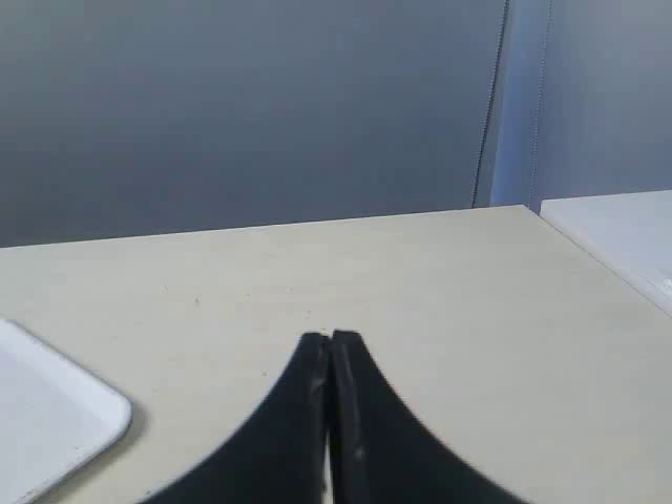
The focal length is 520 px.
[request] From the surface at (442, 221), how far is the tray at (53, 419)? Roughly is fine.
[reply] 50 centimetres
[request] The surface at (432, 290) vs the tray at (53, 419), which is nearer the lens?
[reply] the tray at (53, 419)
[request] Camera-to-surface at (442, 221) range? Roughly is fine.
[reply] 71 centimetres
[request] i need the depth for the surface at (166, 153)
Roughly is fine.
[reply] 86 centimetres
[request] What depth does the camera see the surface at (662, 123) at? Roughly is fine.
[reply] 74 centimetres
